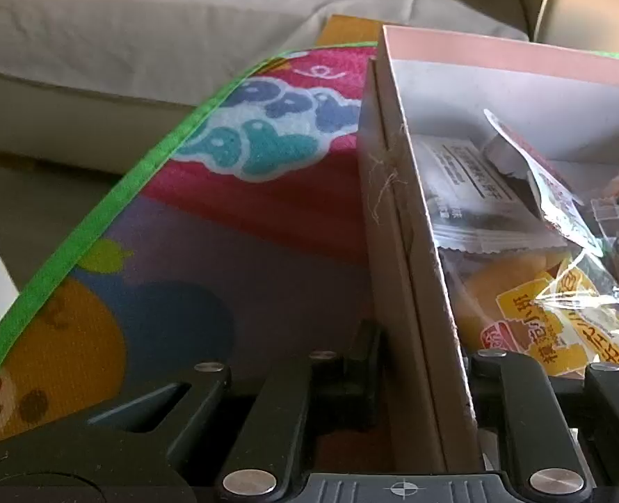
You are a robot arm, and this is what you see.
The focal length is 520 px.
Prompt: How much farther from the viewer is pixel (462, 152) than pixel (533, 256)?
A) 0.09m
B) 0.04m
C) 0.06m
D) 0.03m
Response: B

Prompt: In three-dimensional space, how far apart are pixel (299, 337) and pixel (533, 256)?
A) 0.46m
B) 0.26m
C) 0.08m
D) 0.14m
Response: C

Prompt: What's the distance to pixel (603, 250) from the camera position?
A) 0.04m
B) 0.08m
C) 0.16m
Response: C

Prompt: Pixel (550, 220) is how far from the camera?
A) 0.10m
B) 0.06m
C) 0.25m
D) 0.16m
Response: D

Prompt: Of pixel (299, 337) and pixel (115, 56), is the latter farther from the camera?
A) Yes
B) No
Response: A

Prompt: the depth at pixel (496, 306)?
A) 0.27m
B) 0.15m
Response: B

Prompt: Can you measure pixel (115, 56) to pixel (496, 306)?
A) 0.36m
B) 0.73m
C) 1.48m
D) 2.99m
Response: B

